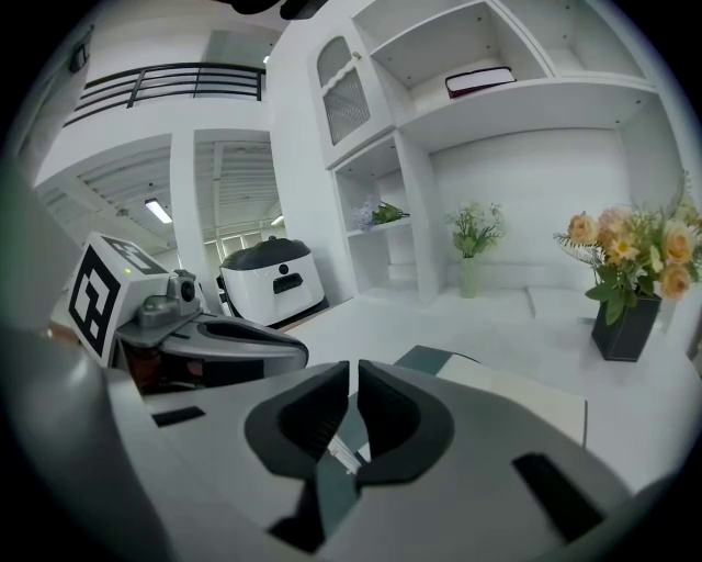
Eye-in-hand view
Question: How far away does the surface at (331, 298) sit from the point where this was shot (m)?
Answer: 1.26 m.

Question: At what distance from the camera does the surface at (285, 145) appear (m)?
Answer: 1.14 m.

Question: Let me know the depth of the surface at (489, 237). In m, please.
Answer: 0.37 m.

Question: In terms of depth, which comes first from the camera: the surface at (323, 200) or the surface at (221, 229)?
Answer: The surface at (323, 200).

